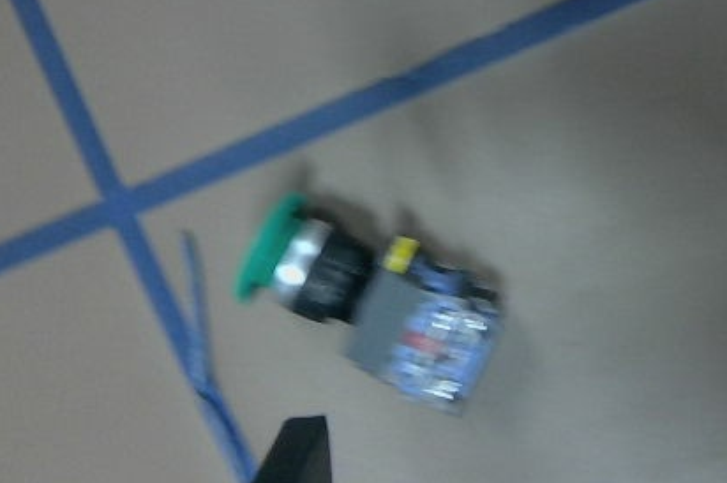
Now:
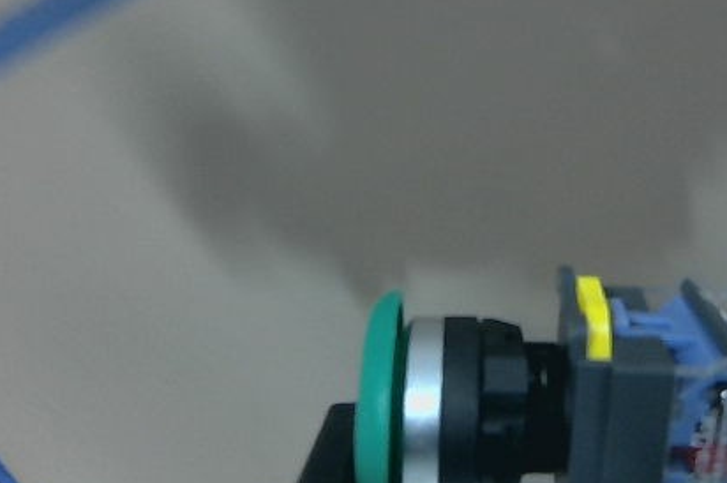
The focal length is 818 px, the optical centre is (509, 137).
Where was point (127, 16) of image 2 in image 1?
[367, 137]
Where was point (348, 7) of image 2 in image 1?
[515, 149]
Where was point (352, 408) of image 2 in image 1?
on the gripper
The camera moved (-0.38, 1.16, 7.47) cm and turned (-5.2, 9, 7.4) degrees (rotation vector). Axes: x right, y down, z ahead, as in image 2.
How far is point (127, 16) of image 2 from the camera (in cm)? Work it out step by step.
In image 1: (367, 137)
Lens distortion: small
Without the rotation = (367, 137) rotated by (5.2, -9, -7.4) degrees = (226, 89)
Parallax in x = 226 - 127 = 99 px
Pixels from centre = 226 - 509 = -283 px
Depth = (focal length · move right - pixels from centre · move ahead) / parallax = (818 · (-0.38) - (-283) · 7.47) / 99 = (-310.84 - (-2114.01)) / 99 = 1803.17 / 99 = 18.2 cm
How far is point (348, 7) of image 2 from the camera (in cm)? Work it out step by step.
In image 1: (515, 149)
Lens distortion: small
Without the rotation = (515, 149) rotated by (5.2, -9, -7.4) degrees = (382, 82)
Parallax in y = 82 - 7 = 75 px
Pixels from centre = 82 - 137 = -55 px
Depth = (focal length · move down - pixels from centre · move ahead) / parallax = (818 · 1.16 - (-55) · 7.47) / 75 = (948.88 - (-410.85)) / 75 = 1359.73 / 75 = 18.1 cm
